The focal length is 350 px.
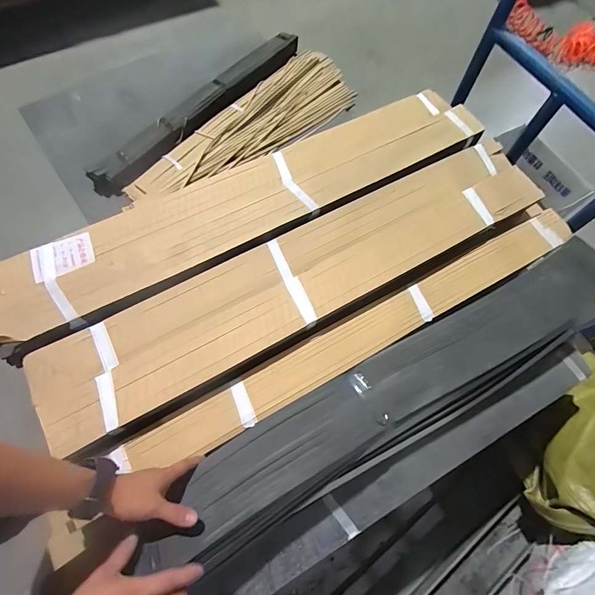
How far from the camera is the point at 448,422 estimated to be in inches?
24.79

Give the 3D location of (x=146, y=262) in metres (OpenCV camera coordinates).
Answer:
(-0.266, -0.061, 0.624)

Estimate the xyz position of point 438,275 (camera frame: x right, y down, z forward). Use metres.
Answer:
(0.272, -0.042, 0.684)

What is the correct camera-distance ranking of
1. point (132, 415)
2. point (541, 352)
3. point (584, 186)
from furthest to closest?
point (584, 186) → point (541, 352) → point (132, 415)

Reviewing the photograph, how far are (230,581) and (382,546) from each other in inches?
19.81

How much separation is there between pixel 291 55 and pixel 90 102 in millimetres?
822

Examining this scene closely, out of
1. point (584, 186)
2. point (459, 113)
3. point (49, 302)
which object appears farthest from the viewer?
point (584, 186)

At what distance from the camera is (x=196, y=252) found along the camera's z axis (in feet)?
2.104

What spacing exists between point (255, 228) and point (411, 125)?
44.5 centimetres

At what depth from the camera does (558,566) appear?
2.277 ft

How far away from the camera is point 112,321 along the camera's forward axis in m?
0.594

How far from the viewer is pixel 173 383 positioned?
0.548 meters

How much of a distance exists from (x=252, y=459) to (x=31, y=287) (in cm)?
47.4

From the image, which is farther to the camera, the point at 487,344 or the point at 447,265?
the point at 447,265

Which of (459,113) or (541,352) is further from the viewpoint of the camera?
(459,113)

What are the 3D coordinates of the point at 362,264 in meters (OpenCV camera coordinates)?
(0.118, -0.060, 0.644)

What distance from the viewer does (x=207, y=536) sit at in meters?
0.455

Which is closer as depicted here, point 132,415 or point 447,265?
point 132,415

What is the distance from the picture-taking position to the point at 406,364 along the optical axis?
0.585m

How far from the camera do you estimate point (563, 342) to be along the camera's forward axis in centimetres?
70.0

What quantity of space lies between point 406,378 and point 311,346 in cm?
16.5

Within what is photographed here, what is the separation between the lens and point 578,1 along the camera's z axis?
1.904 metres

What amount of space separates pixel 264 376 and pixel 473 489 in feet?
2.289
